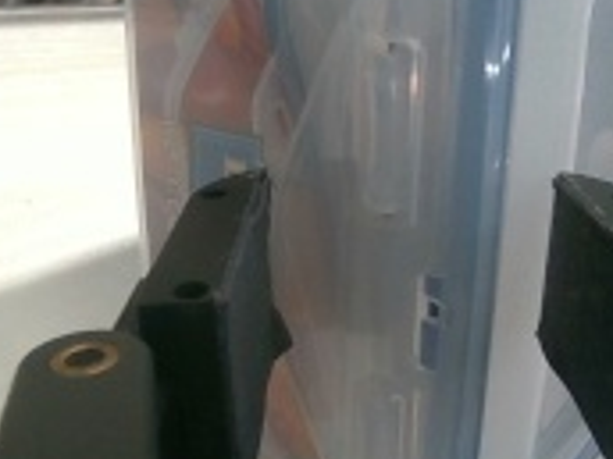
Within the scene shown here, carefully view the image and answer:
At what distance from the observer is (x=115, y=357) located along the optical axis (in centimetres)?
7.7

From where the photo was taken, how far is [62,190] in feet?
1.481

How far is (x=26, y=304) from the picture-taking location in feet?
1.260

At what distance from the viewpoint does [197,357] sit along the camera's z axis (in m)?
0.080

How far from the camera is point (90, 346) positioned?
7.8 cm

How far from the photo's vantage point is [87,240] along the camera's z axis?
0.434m

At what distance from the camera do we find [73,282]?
0.406m

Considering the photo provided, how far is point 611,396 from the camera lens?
8.8 cm
